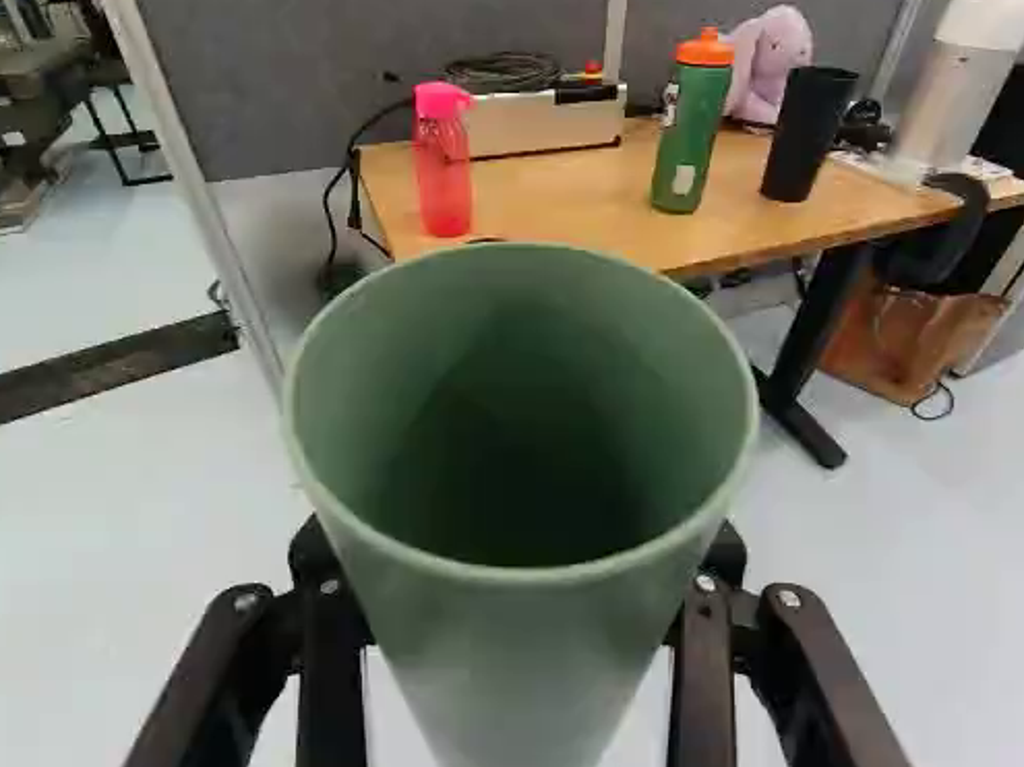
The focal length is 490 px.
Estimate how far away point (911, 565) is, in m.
1.074
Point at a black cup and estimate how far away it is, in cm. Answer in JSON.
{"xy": [807, 139], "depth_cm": 69.5}
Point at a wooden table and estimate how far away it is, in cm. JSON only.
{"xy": [565, 218], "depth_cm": 70.0}
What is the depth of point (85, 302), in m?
1.800
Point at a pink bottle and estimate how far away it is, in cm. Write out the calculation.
Location: (443, 164)
Endpoints: (412, 159), (468, 159)
Apparent size = 468 − 412 = 56 px
Real size ≈ 6.8 cm
Distance from the camera = focal length × real size ÷ apparent size = 490 × 6.8 ÷ 56 = 59.5 cm
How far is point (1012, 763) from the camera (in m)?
0.800
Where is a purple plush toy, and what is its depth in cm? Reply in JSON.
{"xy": [766, 58], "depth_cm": 94.3}
